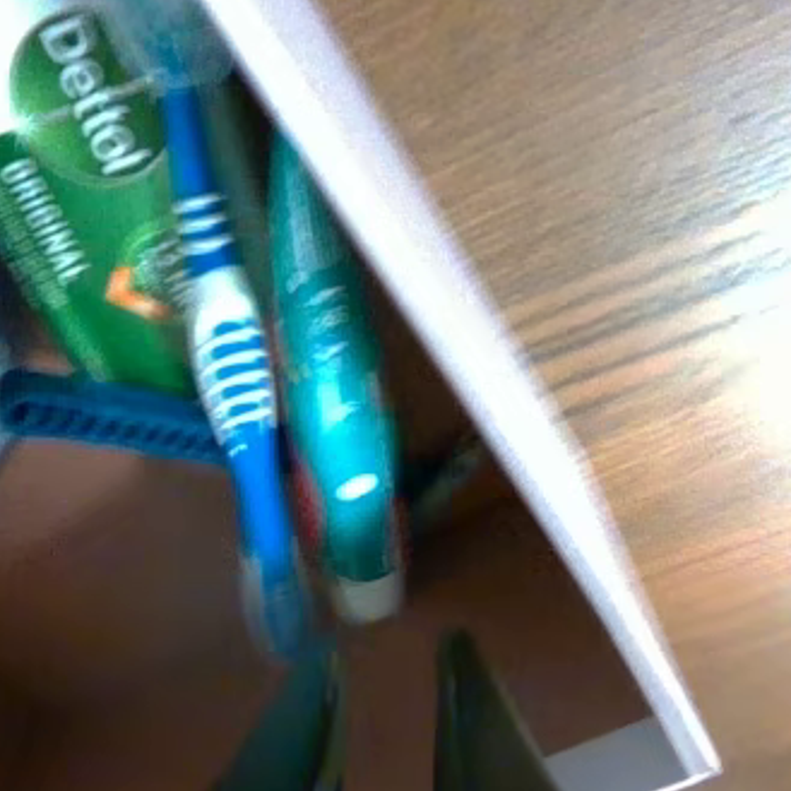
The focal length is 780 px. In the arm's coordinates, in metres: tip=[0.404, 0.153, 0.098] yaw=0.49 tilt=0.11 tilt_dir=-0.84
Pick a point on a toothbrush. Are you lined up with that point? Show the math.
Toothbrush: pixel (164, 20)
Where the gripper would land: (360, 395)
Error right in the picture ≈ -0.032 m
Error up in the picture ≈ 0.065 m
Picture right, in the arm's axes = (cos(yaw), sin(yaw)) = (cos(0.49), sin(0.49)) = (0.882, 0.471)
Picture up, in the arm's axes = (-sin(yaw), cos(yaw)) = (-0.471, 0.882)
Move = error right * picture right + error up * picture up = -0.032 * (0.882, 0.471) + 0.065 * (-0.471, 0.882) = (-0.059, 0.042) m
Target = tip + move = (0.404, 0.153) + (-0.059, 0.042) = (0.345, 0.195) m
Distance to move = sqrt((-0.059)^2 + 0.042^2) = 0.072 m
Lined up (within 0.02 m)? 0.072 >= 0.02, so no
